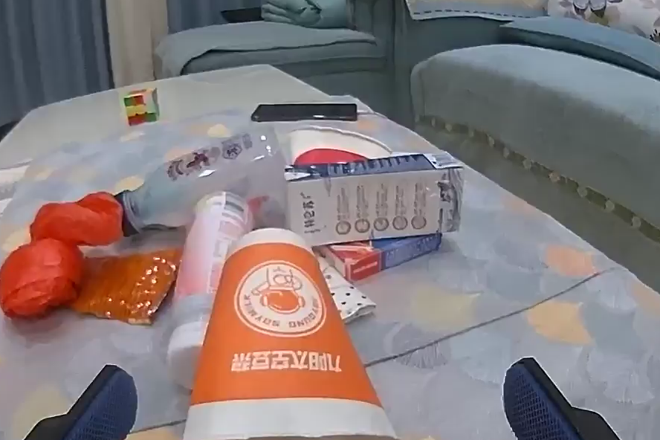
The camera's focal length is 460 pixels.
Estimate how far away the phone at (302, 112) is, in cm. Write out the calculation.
Physical size: about 17.0 cm
Endpoints: (252, 113), (357, 111)
Apparent size = sqrt((357 - 252)^2 + (113 - 111)^2) = 105 px
Depth = focal length * physical size / apparent size = 460 * 17.0 / 105 = 74.5 cm
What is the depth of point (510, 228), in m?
0.403
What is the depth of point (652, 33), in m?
1.057
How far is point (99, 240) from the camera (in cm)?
31.9
